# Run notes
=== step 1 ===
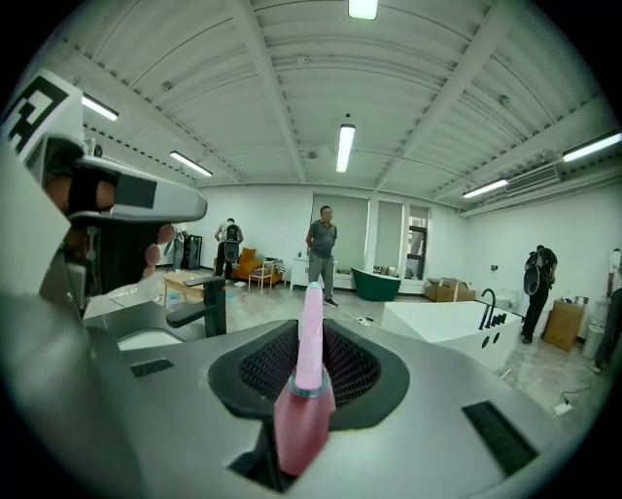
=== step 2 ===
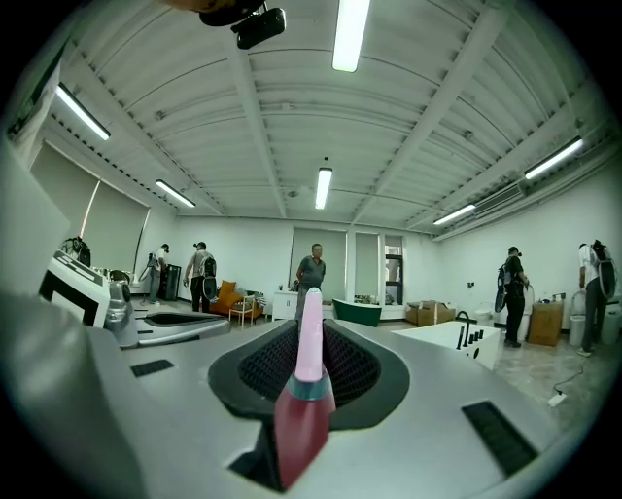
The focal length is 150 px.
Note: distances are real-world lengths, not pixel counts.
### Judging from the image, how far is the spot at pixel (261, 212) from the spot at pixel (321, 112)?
307 centimeters.

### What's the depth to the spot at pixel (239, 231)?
401 centimeters.

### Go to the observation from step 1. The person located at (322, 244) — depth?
238 centimeters.

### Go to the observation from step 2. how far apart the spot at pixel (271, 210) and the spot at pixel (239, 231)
112 centimeters.

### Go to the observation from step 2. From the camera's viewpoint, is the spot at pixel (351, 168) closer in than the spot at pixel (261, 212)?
Yes.

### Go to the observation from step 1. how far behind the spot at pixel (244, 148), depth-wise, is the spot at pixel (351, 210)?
136 centimeters.

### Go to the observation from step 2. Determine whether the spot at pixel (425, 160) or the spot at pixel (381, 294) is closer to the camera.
The spot at pixel (425, 160).

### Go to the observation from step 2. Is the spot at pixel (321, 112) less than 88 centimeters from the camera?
No.

